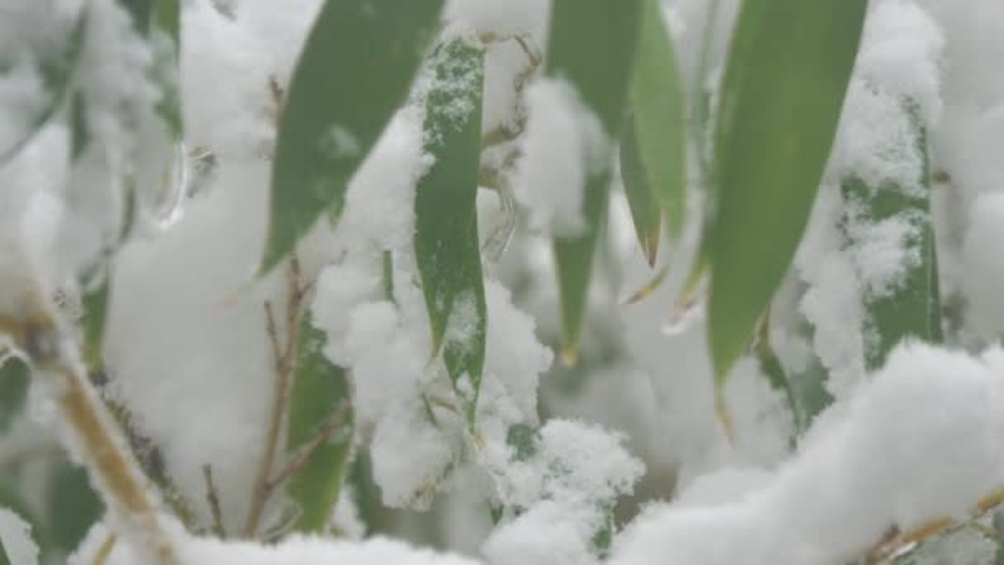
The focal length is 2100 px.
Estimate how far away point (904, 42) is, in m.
0.532
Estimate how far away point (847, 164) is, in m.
0.510
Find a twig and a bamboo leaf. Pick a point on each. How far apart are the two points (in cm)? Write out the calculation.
Twig: pixel (279, 389), depth ≈ 52.6 cm
Bamboo leaf: pixel (451, 208), depth ≈ 50.5 cm
Difference in the image plane ≈ 6.2 cm
Depth difference = 52.6 − 50.5 = 2.1 cm
Straight-line distance = √(difference in the image plane² + depth difference²) = √(6.2² + 2.1²) = 6.5 cm
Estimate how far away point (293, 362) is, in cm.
52.9
